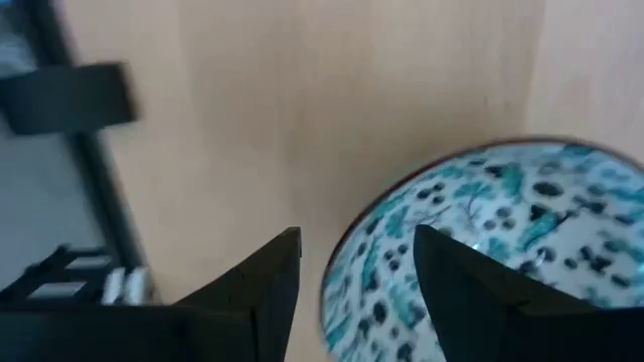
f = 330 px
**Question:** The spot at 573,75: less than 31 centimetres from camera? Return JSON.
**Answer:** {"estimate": true}

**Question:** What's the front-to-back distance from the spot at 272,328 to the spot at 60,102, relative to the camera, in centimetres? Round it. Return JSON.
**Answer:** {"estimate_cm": 6}

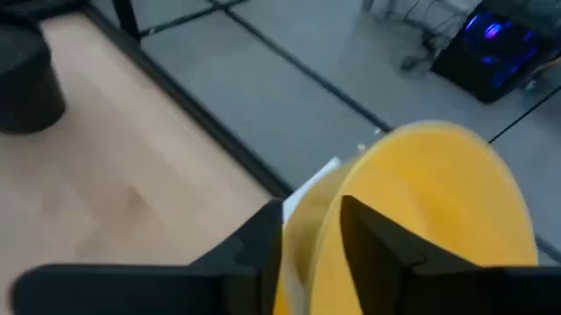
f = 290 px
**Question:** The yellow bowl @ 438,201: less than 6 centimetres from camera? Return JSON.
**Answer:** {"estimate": false}

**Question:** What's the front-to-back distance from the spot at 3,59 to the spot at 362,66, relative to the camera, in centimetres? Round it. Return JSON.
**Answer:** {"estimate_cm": 162}

